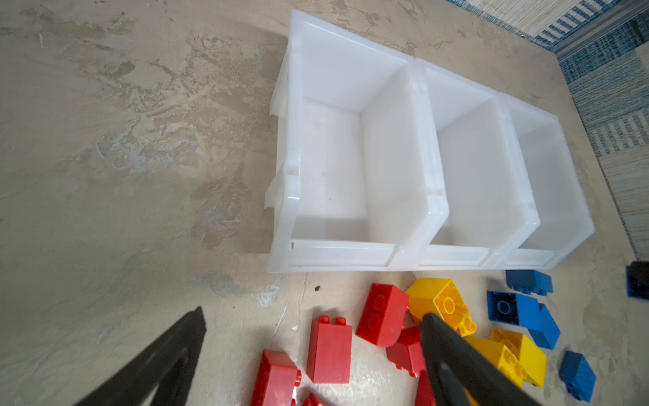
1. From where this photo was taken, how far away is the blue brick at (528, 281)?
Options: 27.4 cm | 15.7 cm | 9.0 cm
27.4 cm
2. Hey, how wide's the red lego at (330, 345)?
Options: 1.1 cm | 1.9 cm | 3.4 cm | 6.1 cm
3.4 cm
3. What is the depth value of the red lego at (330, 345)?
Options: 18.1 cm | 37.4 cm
18.1 cm
